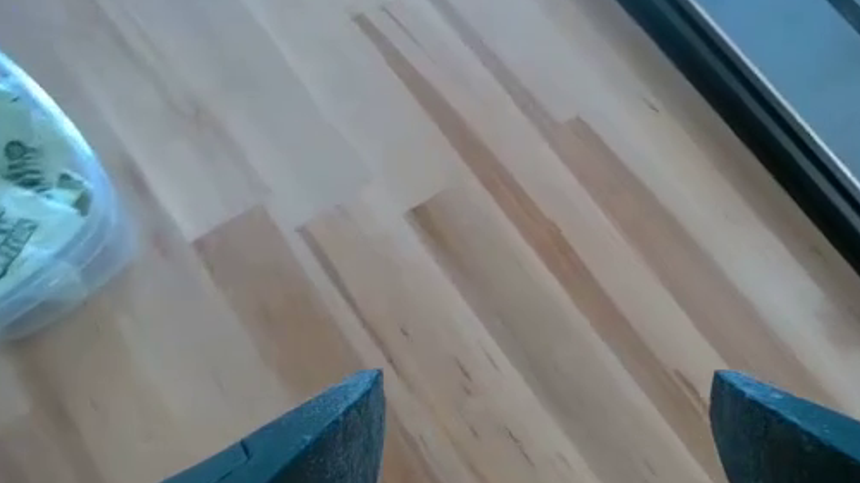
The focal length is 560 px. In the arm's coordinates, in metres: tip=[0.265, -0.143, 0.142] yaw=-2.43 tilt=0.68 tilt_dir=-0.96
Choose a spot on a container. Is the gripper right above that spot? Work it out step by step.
Container: at (12, 183)
Where the gripper would land: (498, 439)
Gap right in the picture ≈ -0.196 m
Gap up in the picture ≈ 0.091 m
Picture right, in the arm's axes = (cos(yaw), sin(yaw)) = (cos(-2.43), sin(-2.43)) = (-0.757, -0.653)
Picture up, in the arm's axes = (-sin(yaw), cos(yaw)) = (0.653, -0.757)
Move = gap right × picture right + gap up × picture up = -0.196 × (-0.757, -0.653) + 0.091 × (0.653, -0.757) = (0.208, 0.059) m
New position = tip + move = (0.265, -0.143) + (0.208, 0.059) = (0.473, -0.084) m
Length of the move = √(0.208² + 0.059²) = 0.216 m
Lined up (within 0.02 m)? 0.216 ≥ 0.02, so no
